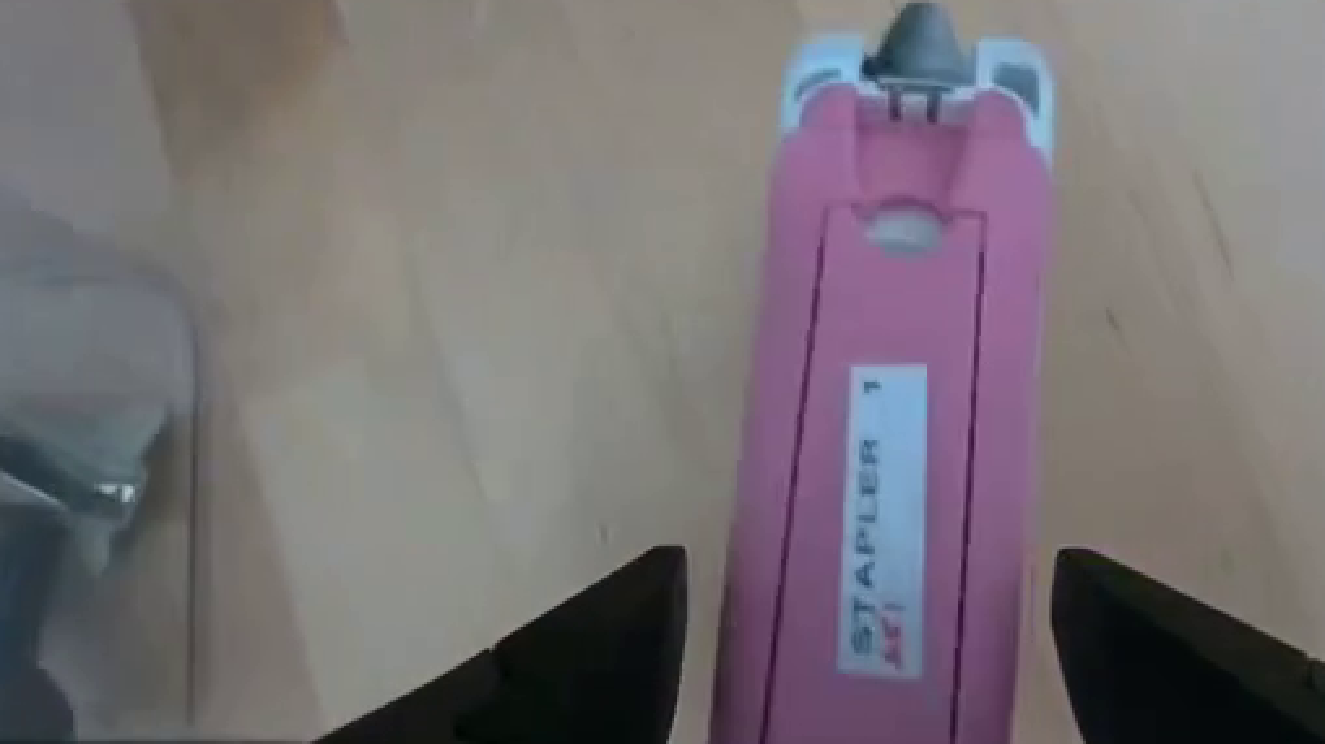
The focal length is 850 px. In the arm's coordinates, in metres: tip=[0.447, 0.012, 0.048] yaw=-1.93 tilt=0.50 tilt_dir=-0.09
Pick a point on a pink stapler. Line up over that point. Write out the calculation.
Pink stapler: at (881, 511)
Going straight down, the gripper lands at: (866, 584)
Gap right in the image: about 0.002 m
Gap up in the image: about 0.008 m
Image right, in the arm's axes = (cos(yaw), sin(yaw)) = (cos(-1.93), sin(-1.93)) = (-0.352, -0.936)
Image up, in the arm's axes = (-sin(yaw), cos(yaw)) = (0.936, -0.352)
Move = gap right * image right + gap up * image up = 0.002 * (-0.352, -0.936) + 0.008 * (0.936, -0.352) = (0.007, -0.005) m
Target = tip + move = (0.447, 0.012) + (0.007, -0.005) = (0.454, 0.007) m
Length of the move = sqrt(0.007^2 + (-0.005)^2) = 0.009 m
Lined up already (within 0.02 m)? 0.009 < 0.02, so yes
